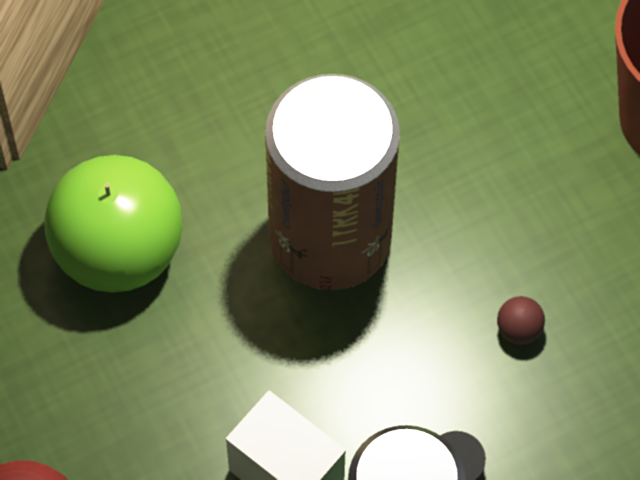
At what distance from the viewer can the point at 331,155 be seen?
1.074 meters

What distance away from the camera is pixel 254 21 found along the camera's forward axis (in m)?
1.251

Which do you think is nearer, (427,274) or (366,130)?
(366,130)

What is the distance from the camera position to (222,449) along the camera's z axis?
113.6cm

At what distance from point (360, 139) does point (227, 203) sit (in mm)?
143

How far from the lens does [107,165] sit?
44.84 inches

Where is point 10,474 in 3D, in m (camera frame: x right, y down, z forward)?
(-0.151, 0.114, 1.073)

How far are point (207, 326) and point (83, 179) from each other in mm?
104

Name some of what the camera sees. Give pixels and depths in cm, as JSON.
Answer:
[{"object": "can", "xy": [331, 180], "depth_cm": 106.8}]

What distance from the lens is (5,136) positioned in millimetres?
1184

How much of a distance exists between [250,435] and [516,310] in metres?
0.158

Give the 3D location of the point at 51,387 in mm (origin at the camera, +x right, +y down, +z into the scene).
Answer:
(-140, 77, 1151)

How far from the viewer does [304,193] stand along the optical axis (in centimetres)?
107.8

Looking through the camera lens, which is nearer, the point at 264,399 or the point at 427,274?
the point at 264,399

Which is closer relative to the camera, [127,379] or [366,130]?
[366,130]

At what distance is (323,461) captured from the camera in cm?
108.6

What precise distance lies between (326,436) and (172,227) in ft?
0.457

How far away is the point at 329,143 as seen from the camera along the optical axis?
42.40 inches
